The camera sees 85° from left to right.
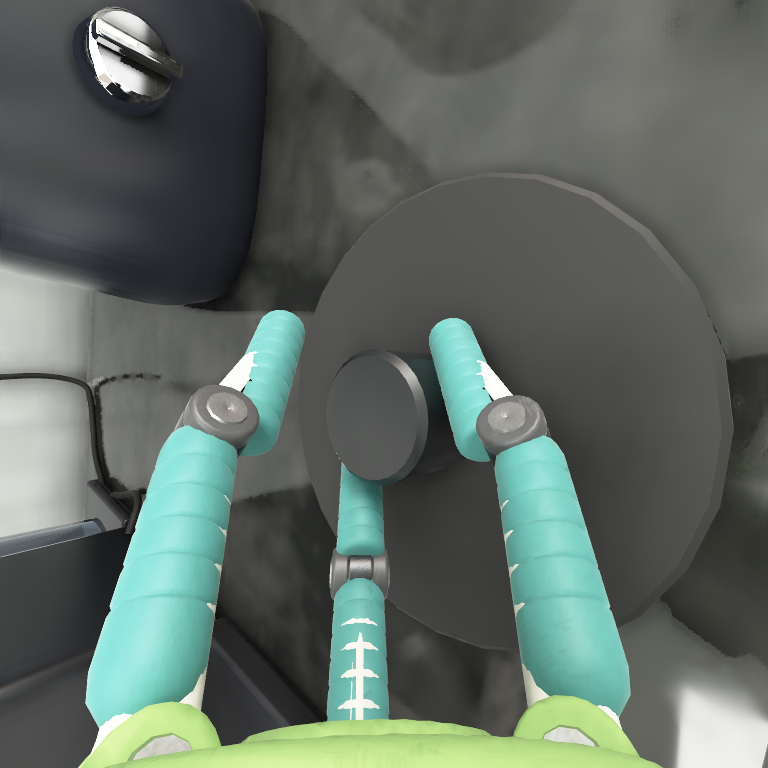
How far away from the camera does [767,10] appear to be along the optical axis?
0.109 m

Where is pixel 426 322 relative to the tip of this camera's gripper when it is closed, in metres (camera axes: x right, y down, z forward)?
(0.021, -0.025, 0.021)

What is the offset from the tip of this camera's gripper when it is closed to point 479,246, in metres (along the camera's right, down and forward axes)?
(0.037, -0.048, 0.007)

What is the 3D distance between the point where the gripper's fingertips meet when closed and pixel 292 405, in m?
0.123

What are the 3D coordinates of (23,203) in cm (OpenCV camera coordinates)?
(-16.7, -8.3, 19.3)

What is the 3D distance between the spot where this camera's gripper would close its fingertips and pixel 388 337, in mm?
40

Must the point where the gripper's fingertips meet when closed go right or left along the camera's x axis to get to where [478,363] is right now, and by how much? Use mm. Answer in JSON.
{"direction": "right", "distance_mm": 30}

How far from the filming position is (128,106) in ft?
0.628

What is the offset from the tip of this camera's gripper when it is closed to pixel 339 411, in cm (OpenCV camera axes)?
(-0.8, 0.6, -0.1)

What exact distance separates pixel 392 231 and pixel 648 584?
0.138m

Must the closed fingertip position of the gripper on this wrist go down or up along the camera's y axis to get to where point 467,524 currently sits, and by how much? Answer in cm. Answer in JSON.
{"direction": "down", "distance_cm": 4.5}

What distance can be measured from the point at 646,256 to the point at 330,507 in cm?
14.9

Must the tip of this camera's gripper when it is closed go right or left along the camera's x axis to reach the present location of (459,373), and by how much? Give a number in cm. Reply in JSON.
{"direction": "right", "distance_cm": 2.5}

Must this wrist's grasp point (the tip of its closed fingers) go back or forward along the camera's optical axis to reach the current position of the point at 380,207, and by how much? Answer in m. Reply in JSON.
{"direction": "forward", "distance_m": 0.067}

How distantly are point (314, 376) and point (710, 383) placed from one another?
0.144 m

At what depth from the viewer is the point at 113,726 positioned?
1.85 inches

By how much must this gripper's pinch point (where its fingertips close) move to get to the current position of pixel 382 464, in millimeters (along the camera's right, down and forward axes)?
(5, 20, -12)

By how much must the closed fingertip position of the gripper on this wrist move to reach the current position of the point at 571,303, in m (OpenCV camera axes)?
(0.059, -0.026, -0.011)

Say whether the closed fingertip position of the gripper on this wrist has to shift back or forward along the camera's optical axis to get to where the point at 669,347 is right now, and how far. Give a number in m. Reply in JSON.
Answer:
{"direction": "back", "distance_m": 0.026}

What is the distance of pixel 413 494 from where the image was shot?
156mm
